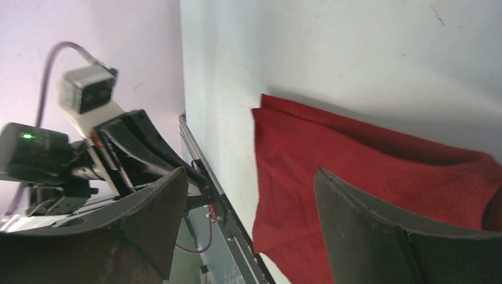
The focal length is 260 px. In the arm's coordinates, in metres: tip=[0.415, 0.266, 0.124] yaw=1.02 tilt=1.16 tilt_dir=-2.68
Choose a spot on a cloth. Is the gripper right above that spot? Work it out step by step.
Cloth: pixel (436, 178)
Going straight down, the gripper lands at: (373, 140)
Error right in the image ≈ 0.051 m
Error up in the image ≈ -0.008 m
Image right, in the arm's axes = (cos(yaw), sin(yaw)) = (cos(1.02), sin(1.02)) = (0.523, 0.852)
Image up, in the arm's axes = (-sin(yaw), cos(yaw)) = (-0.852, 0.523)
Move = error right · image right + error up · image up = 0.051 · (0.523, 0.852) + (-0.008) · (-0.852, 0.523) = (0.033, 0.039) m
New position = tip + move = (0.415, 0.266) + (0.033, 0.039) = (0.448, 0.305) m
Distance to move = √(0.033² + 0.039²) = 0.051 m
Lined up (within 0.02 m)? 0.051 ≥ 0.02, so no
